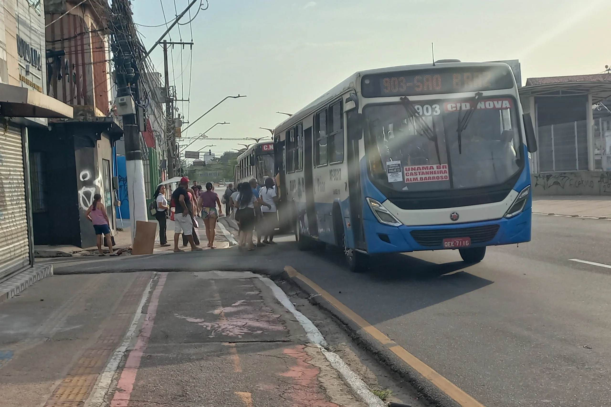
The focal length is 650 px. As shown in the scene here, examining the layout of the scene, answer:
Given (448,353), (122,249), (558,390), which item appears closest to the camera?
(558,390)

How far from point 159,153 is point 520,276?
49234 mm

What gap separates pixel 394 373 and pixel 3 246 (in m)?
7.86

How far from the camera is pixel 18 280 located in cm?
1046

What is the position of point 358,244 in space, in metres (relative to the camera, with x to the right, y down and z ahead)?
(0.82, 0.64, 9.98)

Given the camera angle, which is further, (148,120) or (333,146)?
(148,120)

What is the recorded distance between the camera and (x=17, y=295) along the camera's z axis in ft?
32.0

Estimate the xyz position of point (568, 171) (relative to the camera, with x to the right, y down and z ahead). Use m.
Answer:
(13.87, -1.67, 34.28)

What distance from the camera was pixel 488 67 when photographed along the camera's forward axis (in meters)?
9.59

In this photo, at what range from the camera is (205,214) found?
17016mm

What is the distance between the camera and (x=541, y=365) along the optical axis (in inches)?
206

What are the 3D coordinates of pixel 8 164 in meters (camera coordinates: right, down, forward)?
(-5.13, -0.67, 11.20)

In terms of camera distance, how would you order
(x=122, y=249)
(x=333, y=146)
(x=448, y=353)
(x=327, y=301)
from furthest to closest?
(x=122, y=249) > (x=333, y=146) > (x=327, y=301) > (x=448, y=353)

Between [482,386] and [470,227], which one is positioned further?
[470,227]

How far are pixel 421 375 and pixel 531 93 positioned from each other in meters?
36.5

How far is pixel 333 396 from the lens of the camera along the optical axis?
483 cm

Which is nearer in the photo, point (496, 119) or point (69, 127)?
point (496, 119)

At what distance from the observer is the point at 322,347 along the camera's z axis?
626 cm

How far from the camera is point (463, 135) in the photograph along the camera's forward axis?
9.30 m

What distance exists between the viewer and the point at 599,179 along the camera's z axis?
100 feet

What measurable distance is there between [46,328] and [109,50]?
648 inches

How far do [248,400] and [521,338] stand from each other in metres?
2.77

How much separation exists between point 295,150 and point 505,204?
6385 mm
